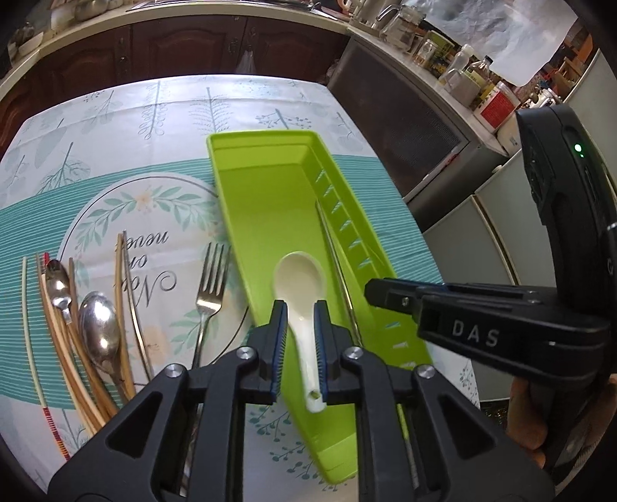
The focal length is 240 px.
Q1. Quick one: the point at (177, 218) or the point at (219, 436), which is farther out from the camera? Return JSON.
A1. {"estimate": "point at (177, 218)"}

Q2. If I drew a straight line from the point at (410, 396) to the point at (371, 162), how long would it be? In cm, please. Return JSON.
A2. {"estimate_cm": 32.5}

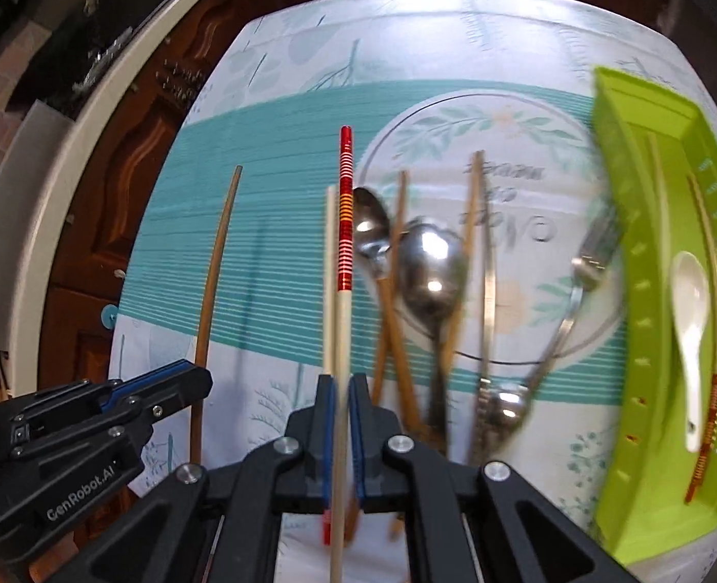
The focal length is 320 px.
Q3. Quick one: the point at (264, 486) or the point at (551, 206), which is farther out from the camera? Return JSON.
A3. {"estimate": "point at (551, 206)"}

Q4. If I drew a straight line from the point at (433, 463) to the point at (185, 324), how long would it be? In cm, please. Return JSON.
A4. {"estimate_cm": 22.4}

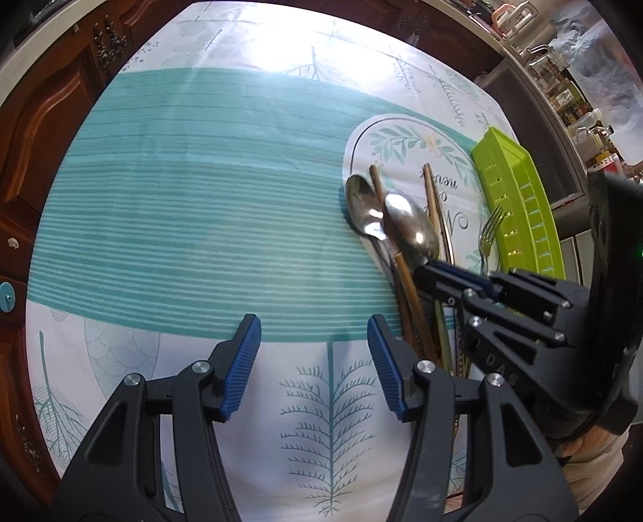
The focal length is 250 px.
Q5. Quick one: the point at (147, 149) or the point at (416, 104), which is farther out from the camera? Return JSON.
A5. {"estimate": "point at (416, 104)"}

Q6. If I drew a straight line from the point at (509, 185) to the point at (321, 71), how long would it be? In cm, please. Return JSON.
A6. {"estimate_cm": 23.2}

